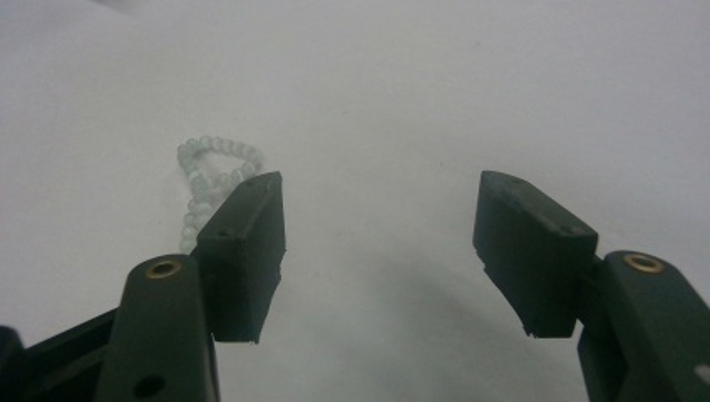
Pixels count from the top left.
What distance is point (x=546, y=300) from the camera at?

About 76 mm from the camera.

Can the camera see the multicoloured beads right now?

nope

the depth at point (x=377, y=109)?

Depth: 178 mm.

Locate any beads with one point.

(x=205, y=180)

